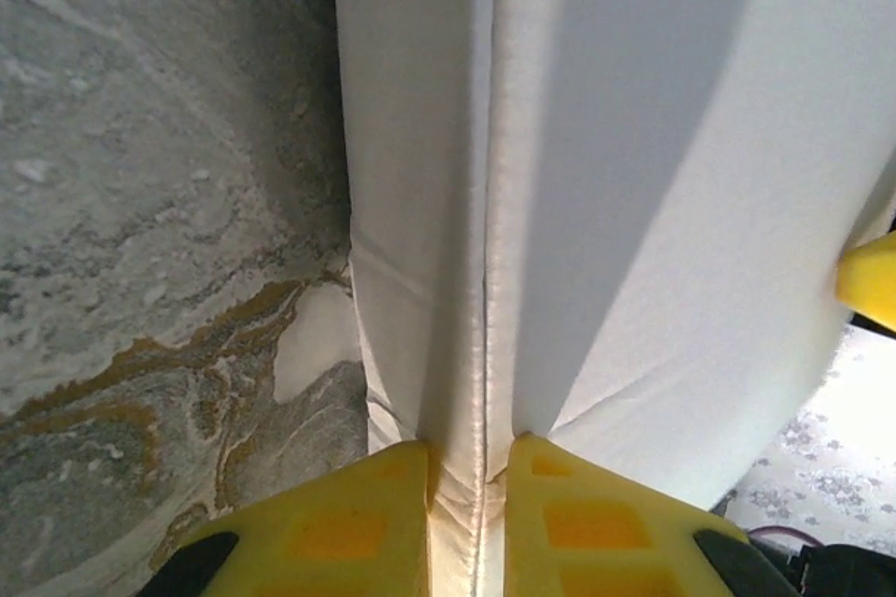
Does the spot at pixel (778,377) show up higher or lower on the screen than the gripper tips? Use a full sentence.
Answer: The spot at pixel (778,377) is higher in the image.
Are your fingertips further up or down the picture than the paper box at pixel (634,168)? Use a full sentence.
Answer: In the picture, the fingertips appear further down.
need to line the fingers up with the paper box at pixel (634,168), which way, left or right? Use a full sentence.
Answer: In this image, the paper box at pixel (634,168) sits on the gripper's right.
